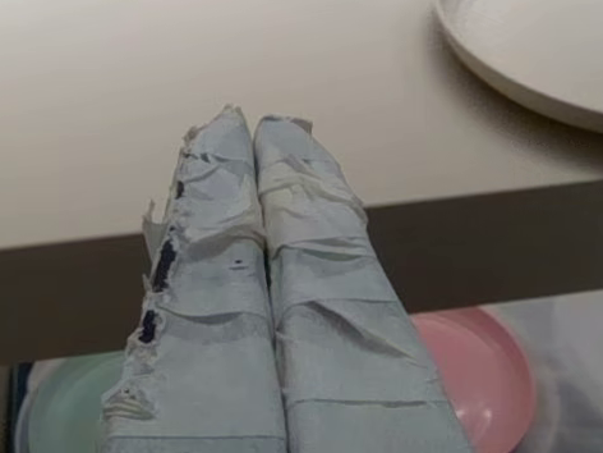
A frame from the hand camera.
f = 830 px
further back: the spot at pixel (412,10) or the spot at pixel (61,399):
the spot at pixel (61,399)
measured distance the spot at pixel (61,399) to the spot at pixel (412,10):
49.0 centimeters
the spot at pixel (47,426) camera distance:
74.6 centimeters
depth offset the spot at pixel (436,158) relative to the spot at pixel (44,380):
-35.9 centimeters
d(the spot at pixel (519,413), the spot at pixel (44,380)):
43.3 centimeters
